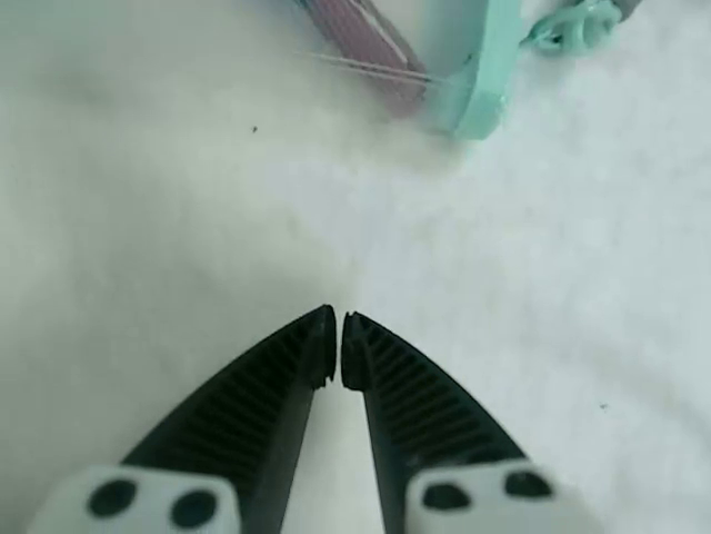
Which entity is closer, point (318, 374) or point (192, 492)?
point (192, 492)

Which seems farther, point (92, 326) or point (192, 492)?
point (92, 326)

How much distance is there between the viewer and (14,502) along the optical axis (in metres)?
0.150

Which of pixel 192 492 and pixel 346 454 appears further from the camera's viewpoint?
pixel 346 454

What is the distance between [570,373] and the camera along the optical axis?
17.7 centimetres

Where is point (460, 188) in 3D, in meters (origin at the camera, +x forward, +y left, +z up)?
(0.186, -0.035, 0.029)

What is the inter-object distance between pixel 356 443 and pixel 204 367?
5.4cm

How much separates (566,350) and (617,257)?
0.042 m

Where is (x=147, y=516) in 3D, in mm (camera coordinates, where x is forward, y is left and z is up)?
(71, 31, -35)

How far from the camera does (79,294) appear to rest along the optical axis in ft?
0.528

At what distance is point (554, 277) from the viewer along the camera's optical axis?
184 millimetres

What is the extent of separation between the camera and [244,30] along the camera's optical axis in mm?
176

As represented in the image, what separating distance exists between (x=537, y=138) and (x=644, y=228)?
2.11 inches

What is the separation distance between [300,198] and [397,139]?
0.136 ft

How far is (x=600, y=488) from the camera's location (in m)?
0.171

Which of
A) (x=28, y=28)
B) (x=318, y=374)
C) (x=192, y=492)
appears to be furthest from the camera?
(x=28, y=28)

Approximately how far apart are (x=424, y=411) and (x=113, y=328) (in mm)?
111

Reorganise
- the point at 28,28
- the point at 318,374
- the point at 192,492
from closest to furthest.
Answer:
1. the point at 192,492
2. the point at 318,374
3. the point at 28,28

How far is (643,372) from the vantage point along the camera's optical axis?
179 millimetres

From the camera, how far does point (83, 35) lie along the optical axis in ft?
0.558

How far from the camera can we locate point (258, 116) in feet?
0.572

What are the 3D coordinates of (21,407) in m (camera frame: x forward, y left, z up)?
(0.154, 0.106, -0.043)

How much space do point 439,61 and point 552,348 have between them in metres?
0.112
